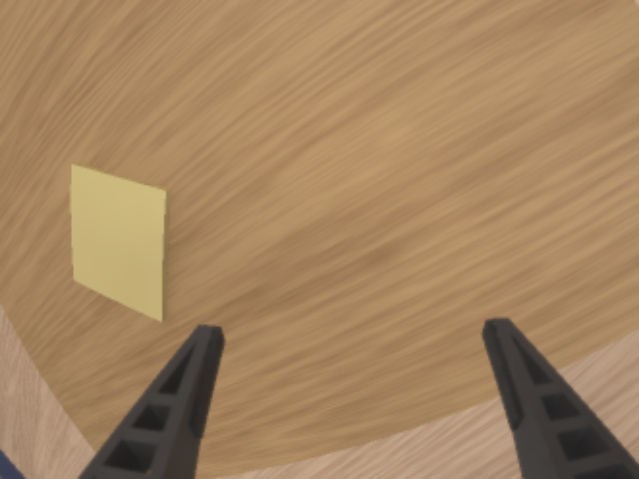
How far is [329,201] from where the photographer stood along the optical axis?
6.13 inches

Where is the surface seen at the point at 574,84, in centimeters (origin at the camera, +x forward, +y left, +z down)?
(11.7, -8.4, -5.1)

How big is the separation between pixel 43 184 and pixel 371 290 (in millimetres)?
188

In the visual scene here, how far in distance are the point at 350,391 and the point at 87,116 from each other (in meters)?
0.18

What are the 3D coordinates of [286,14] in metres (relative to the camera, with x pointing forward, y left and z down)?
(0.141, 0.013, -0.082)

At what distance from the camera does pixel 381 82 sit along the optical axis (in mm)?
138

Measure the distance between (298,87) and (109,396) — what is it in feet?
0.71

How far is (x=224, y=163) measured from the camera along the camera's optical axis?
165 millimetres

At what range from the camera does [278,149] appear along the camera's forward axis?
0.16 meters

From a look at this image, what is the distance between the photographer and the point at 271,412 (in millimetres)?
194

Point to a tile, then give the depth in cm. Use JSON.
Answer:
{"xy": [120, 238], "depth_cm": 18.9}

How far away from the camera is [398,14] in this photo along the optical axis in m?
0.13

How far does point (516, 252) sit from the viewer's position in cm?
13.9

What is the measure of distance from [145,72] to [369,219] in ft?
0.38

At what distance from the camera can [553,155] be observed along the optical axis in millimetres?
126
